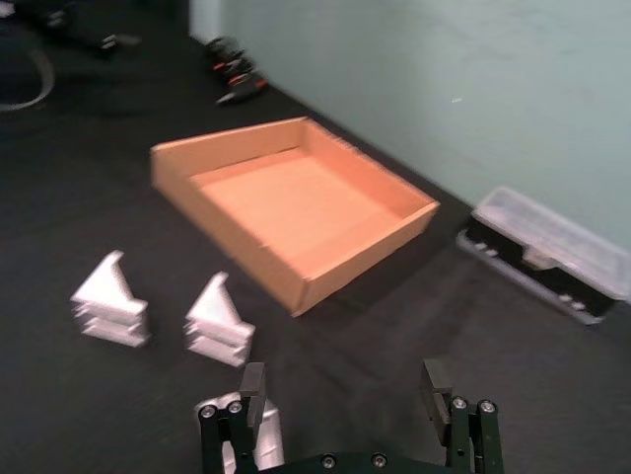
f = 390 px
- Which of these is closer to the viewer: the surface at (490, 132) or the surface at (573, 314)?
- Pretty sure it's the surface at (573, 314).
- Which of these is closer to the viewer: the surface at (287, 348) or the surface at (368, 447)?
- Pretty sure it's the surface at (368, 447).
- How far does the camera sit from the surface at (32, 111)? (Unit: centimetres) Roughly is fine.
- Its depth is about 41 cm.
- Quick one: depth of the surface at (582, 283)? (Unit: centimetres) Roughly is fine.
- The camera is 36 cm from the surface at (582, 283).
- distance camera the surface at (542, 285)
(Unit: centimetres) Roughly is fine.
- 39 cm.
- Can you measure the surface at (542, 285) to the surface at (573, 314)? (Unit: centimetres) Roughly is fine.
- Around 4 cm, point to point.
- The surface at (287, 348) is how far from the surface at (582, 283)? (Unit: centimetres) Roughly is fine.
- Approximately 29 cm.
